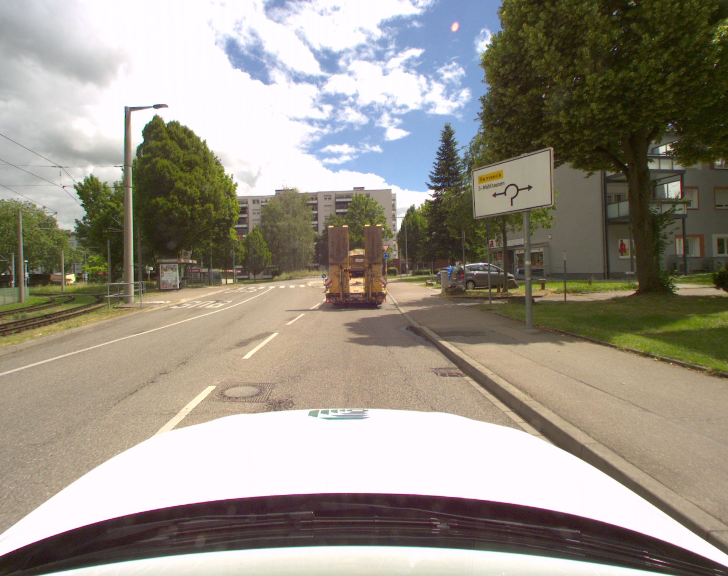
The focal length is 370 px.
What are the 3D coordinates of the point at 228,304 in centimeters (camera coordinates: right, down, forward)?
(-653, 79, 1712)

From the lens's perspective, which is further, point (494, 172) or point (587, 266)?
point (587, 266)

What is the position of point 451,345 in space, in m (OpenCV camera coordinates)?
(1.63, 1.06, 7.28)

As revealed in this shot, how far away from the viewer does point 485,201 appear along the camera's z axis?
942cm

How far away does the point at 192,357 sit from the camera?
256 inches

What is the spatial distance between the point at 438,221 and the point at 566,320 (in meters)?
30.0

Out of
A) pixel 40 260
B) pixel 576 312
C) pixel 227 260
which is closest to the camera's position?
pixel 576 312

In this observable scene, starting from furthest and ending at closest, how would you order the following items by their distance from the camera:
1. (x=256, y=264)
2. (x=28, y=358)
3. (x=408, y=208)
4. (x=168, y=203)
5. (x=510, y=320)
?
(x=256, y=264), (x=408, y=208), (x=168, y=203), (x=510, y=320), (x=28, y=358)

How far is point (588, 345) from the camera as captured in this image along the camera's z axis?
7.00m

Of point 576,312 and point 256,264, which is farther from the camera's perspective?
point 256,264

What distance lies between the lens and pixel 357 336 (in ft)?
29.7

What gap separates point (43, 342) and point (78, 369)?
3.28 metres

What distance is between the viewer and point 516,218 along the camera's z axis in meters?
19.8

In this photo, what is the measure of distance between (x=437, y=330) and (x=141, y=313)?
1121 cm

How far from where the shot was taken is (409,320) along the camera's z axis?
11979mm

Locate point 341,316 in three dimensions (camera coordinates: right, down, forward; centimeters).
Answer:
(-86, 96, 1314)

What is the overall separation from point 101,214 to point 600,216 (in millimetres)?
53339

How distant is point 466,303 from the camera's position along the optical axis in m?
15.6

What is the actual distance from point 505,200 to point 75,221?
182 ft

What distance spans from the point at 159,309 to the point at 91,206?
42383 millimetres

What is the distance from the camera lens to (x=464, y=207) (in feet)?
57.1

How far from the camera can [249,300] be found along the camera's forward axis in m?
20.2

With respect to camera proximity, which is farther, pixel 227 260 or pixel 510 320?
pixel 227 260
